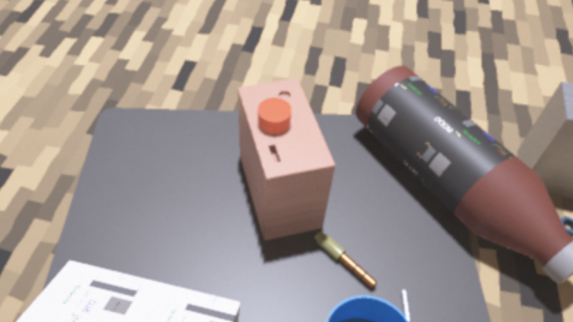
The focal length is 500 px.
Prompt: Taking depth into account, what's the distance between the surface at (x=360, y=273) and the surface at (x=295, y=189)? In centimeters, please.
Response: 7.6

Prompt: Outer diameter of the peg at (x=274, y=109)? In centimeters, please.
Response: 2.2

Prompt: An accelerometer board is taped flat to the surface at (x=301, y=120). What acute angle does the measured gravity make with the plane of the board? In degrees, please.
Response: 90

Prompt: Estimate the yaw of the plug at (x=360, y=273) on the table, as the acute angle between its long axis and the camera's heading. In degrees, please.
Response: 48

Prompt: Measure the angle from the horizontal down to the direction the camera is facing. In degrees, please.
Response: 52

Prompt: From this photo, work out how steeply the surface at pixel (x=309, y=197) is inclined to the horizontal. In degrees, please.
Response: 90

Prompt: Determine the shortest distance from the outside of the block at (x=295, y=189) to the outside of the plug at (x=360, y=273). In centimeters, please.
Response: 0.6

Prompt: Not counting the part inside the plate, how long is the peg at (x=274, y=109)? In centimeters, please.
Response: 1.2

